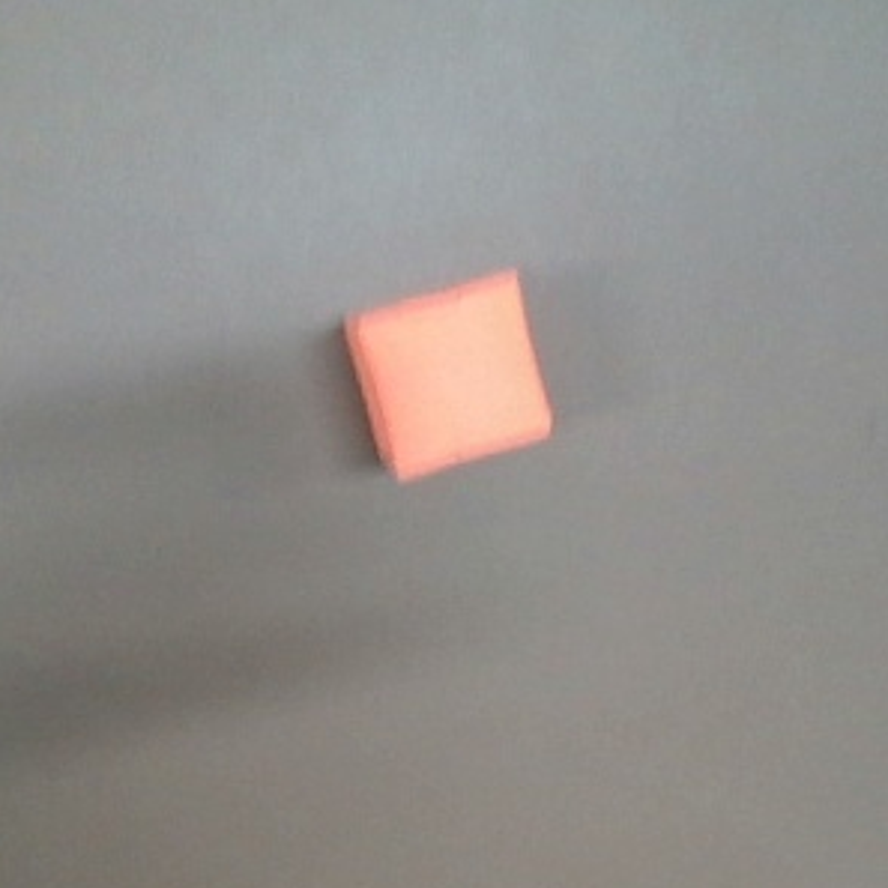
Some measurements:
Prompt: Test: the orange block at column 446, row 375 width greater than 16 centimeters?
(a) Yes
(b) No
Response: (b) No

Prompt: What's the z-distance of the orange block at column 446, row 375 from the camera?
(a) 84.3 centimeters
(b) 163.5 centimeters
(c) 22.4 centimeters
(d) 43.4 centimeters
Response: (d) 43.4 centimeters

